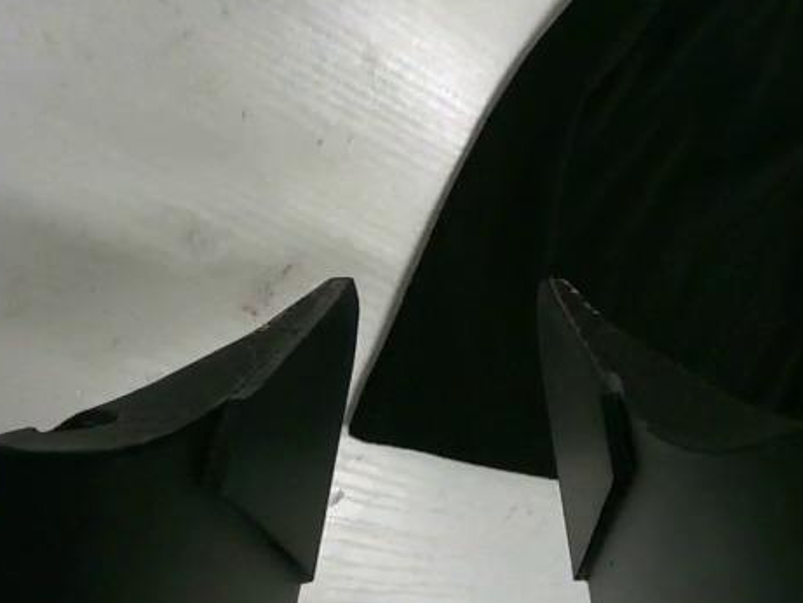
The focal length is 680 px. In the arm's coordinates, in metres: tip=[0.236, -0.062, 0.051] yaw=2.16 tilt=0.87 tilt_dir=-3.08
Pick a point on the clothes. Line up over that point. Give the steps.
Clothes: at (758, 140)
Spot straight below the gripper: (371, 259)
Error right in the picture ≈ 0.144 m
Error up in the picture ≈ 0.029 m
Picture right, in the arm's axes = (cos(yaw), sin(yaw)) = (cos(2.16), sin(2.16)) = (-0.556, 0.831)
Picture up, in the arm's axes = (-sin(yaw), cos(yaw)) = (-0.831, -0.556)
Move = error right × picture right + error up × picture up = 0.144 × (-0.556, 0.831) + 0.029 × (-0.831, -0.556) = (-0.104, 0.104) m
Target = tip + move = (0.236, -0.062) + (-0.104, 0.104) = (0.132, 0.042) m
Length of the move = √((-0.104)² + 0.104²) = 0.147 m
Lined up already (within 0.02 m)? 0.147 ≥ 0.02, so no
